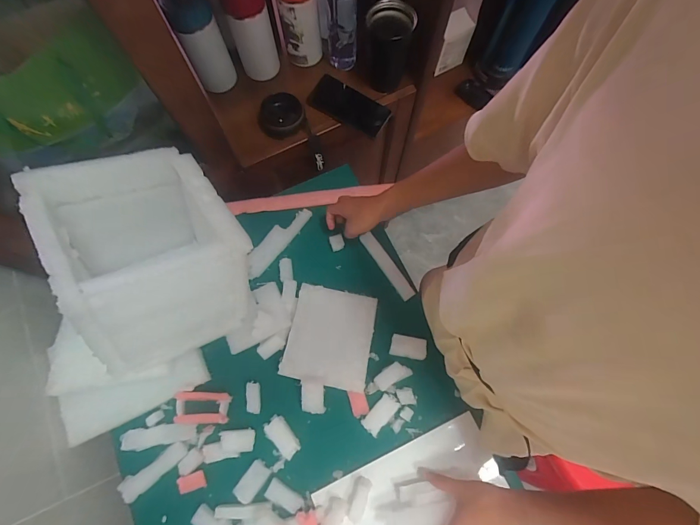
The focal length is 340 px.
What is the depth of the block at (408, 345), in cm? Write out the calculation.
Endpoints: (390, 344), (427, 351)
Real size ≈ 6.8 cm
Size in pixels = √((427 - 390)² + (351 - 344)²) = 38 px
Distance from the camera = focal length × real size / size in pixels = 340 × 6.8 / 38 = 60.8 cm
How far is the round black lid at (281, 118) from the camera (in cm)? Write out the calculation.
Endpoints: (281, 92), (281, 139)
Real size ≈ 9.2 cm
Size in pixels = 139 - 92 = 47 px
Distance from the camera = focal length × real size / size in pixels = 340 × 9.2 / 47 = 66.6 cm
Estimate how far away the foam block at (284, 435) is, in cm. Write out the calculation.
Endpoints: (270, 421), (295, 453)
Real size ≈ 7.1 cm
Size in pixels = √((295 - 270)² + (453 - 421)²) = 41 px
Distance from the camera = focal length × real size / size in pixels = 340 × 7.1 / 41 = 58.9 cm
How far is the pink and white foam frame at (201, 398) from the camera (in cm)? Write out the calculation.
Endpoints: (175, 398), (231, 401)
Real size ≈ 9.6 cm
Size in pixels = √((231 - 175)² + (401 - 398)²) = 56 px
Distance from the camera = focal length × real size / size in pixels = 340 × 9.6 / 56 = 58.3 cm
